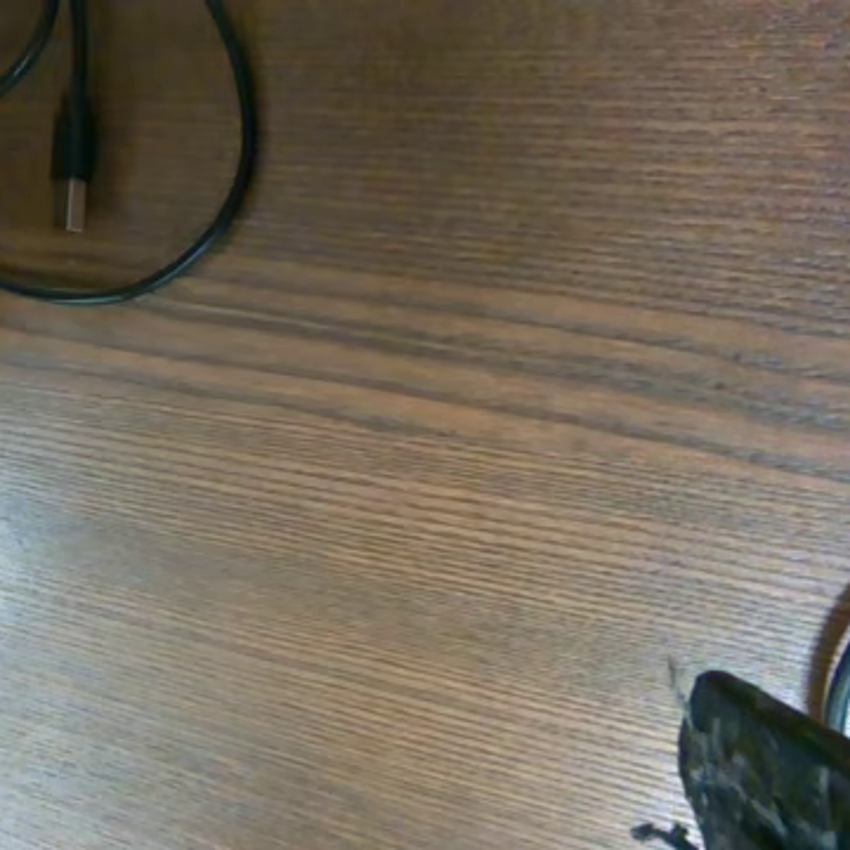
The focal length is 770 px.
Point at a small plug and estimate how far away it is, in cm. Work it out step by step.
Location: (74, 157)
Edges: (74, 90), (74, 232)
Apparent size = 232 - 90 = 142 px
Physical size ≈ 3.6 cm
Distance = focal length · physical size / apparent size = 770 · 3.6 / 142 = 19.5 cm
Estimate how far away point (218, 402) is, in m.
0.202
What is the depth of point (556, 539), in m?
0.179
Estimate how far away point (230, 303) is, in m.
0.197
